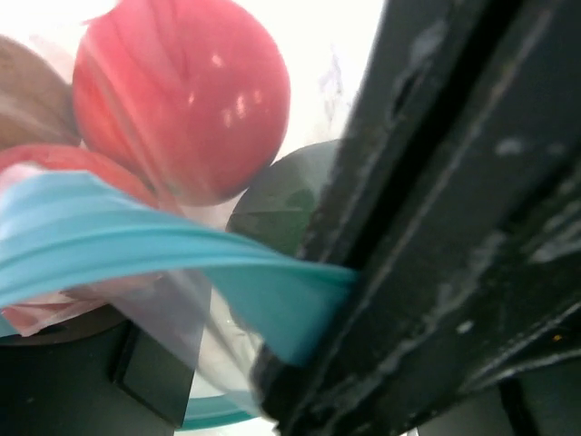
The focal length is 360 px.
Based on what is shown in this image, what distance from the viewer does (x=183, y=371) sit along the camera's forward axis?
11.3cm

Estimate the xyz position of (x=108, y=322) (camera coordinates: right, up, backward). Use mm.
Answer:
(-43, -24, -80)

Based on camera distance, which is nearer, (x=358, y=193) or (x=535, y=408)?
(x=358, y=193)

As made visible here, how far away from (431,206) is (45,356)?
0.059 meters

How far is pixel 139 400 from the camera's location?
3.28 inches

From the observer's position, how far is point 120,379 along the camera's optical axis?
0.075m

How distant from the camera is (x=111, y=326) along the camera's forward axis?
7.6 centimetres

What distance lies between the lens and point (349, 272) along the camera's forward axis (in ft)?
0.113

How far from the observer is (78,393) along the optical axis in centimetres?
6.2

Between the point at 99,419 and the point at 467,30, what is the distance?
88mm

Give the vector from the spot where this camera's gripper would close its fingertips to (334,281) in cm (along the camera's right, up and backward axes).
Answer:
(0.3, 1.3, 11.3)

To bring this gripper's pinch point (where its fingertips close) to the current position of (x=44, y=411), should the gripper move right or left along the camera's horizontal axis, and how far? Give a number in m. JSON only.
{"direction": "left", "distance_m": 0.042}

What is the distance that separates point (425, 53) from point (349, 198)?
1.5 centimetres

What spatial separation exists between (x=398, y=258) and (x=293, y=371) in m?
0.023

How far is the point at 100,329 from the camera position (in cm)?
7.5

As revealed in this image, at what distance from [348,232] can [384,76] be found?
0.015 metres

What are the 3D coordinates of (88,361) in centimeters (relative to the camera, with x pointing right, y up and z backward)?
(-3.7, -2.6, -6.3)

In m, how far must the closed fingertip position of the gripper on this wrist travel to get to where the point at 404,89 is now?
0.122

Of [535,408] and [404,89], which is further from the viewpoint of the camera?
[535,408]

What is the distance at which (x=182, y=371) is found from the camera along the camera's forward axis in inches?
4.43

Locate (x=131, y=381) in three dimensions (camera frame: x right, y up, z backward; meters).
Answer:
(-0.037, -0.037, -0.079)

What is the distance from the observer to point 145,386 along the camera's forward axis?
0.086 metres

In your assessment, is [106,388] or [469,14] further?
[106,388]
